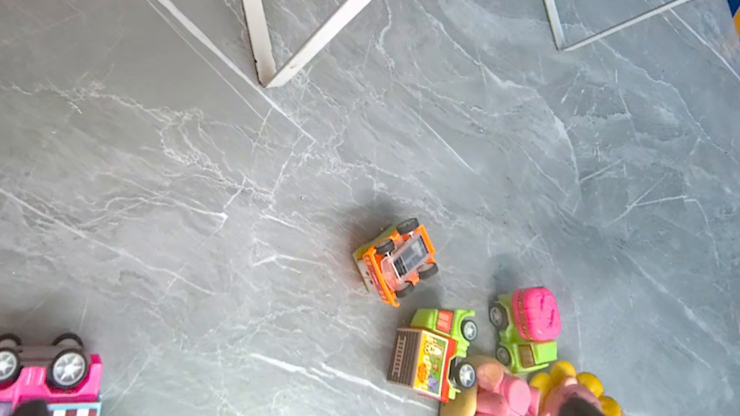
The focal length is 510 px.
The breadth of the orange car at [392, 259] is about 45 mm.
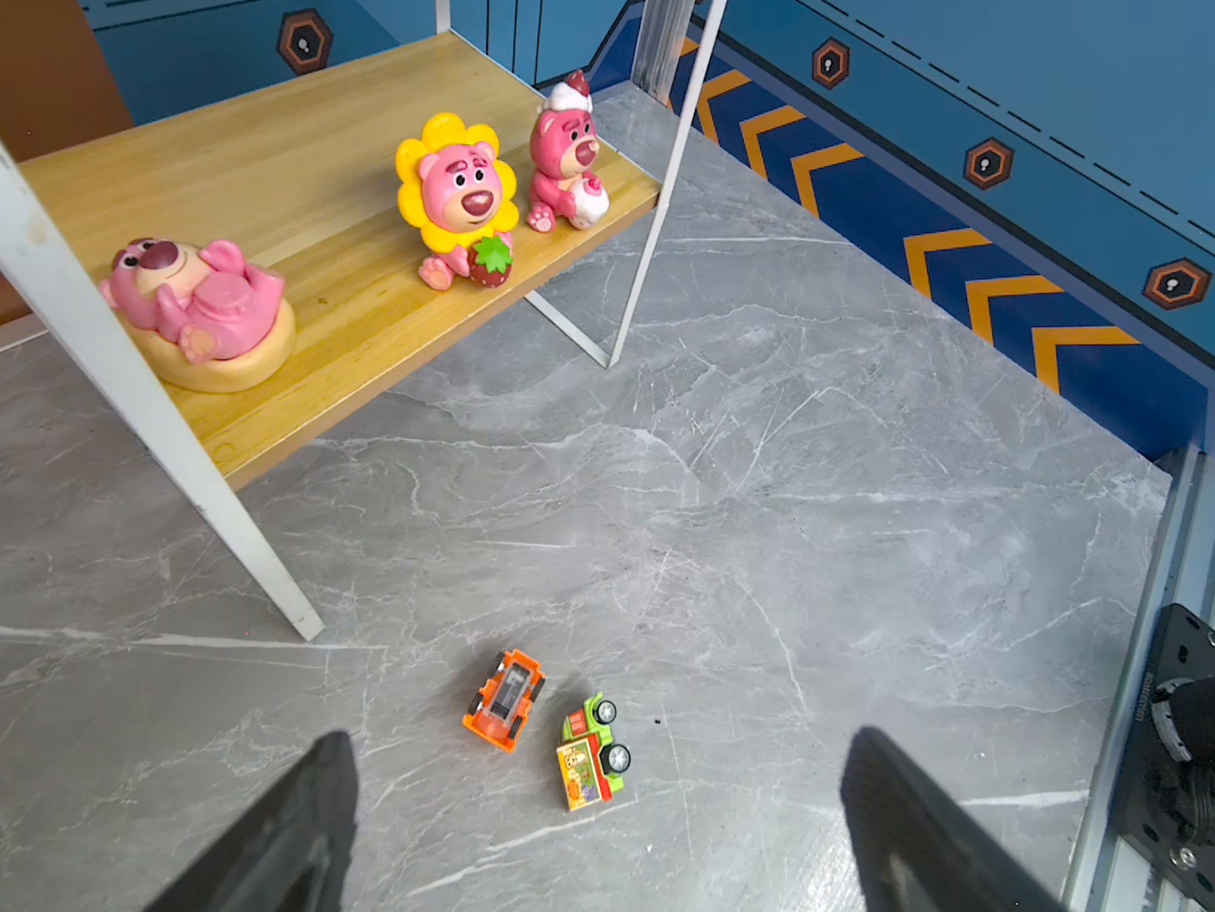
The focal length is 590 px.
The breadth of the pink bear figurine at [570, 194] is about 33 mm.
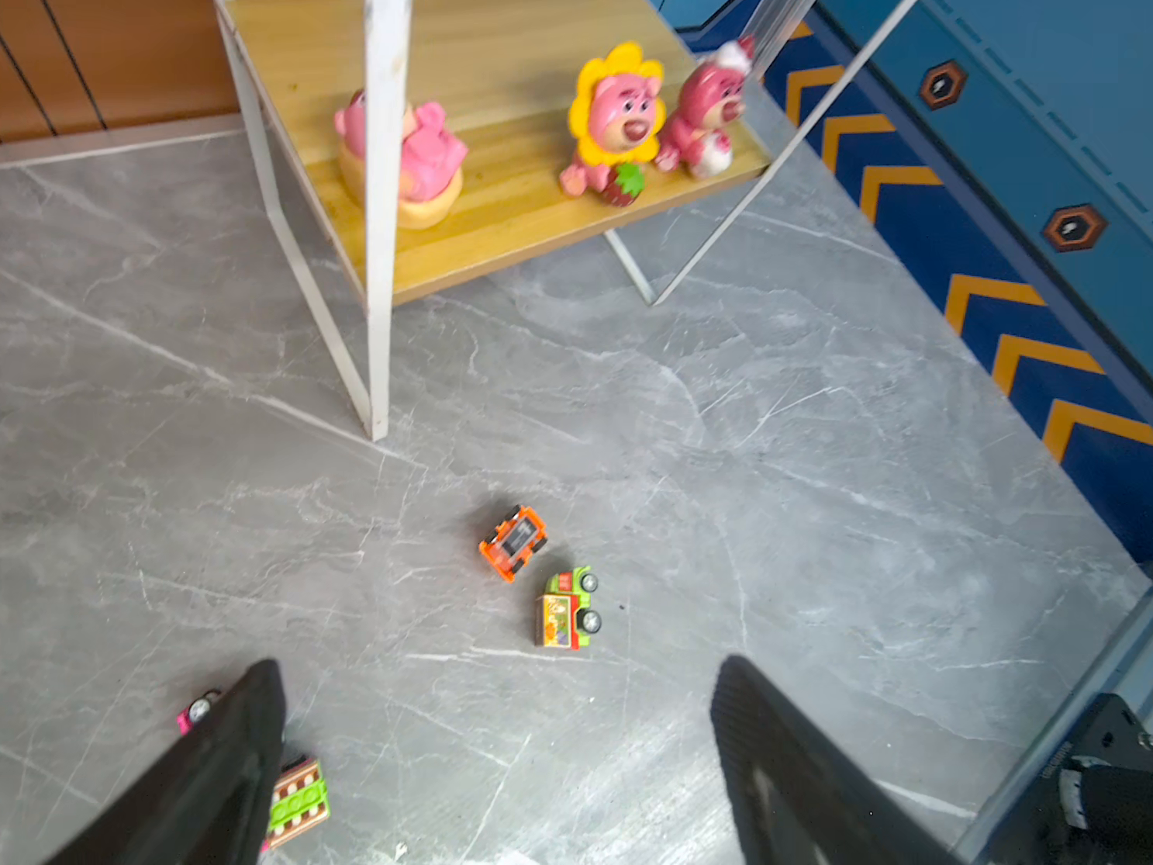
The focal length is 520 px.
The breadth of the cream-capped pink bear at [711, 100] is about 34 mm.
